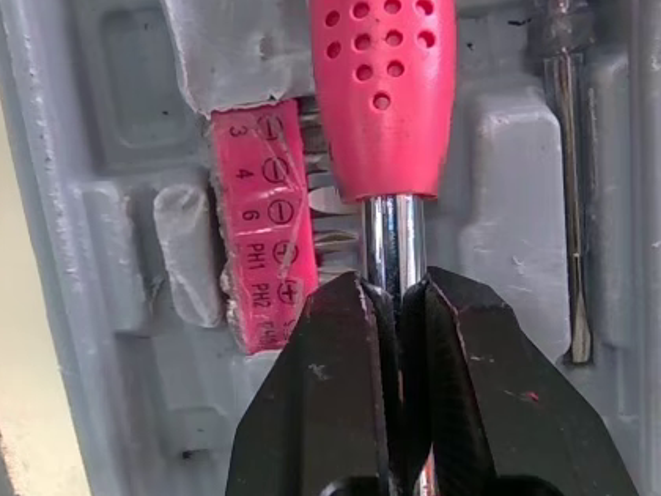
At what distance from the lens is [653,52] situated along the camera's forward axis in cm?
10.4

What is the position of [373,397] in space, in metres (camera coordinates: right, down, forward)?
(0.004, 0.016, 0.065)

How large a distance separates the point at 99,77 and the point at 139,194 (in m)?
0.02

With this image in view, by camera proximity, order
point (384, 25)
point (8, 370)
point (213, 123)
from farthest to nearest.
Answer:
point (8, 370) → point (213, 123) → point (384, 25)

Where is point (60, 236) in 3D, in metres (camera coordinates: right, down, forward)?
(-0.050, -0.002, 0.115)

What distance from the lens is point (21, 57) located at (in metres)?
0.11

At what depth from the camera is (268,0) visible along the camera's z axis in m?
0.11

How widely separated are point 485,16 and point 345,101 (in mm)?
39

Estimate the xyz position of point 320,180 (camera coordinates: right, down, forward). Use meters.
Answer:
(-0.002, -0.013, 0.116)

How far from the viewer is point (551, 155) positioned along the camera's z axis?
0.371 feet

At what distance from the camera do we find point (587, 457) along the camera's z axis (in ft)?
0.20

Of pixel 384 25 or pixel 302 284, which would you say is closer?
pixel 384 25

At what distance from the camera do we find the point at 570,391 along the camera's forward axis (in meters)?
0.07

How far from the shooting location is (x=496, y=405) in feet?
0.21

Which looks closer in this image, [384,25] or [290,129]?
[384,25]

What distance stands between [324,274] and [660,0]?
0.07 m

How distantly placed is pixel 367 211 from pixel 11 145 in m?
0.07

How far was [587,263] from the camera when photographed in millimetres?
119

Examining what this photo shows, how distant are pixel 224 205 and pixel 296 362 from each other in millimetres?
50

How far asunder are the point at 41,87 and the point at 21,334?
6.0 cm

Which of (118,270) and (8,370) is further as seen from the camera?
(8,370)

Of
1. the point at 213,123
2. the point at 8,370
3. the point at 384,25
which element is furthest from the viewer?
the point at 8,370

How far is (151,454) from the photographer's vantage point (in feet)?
0.43
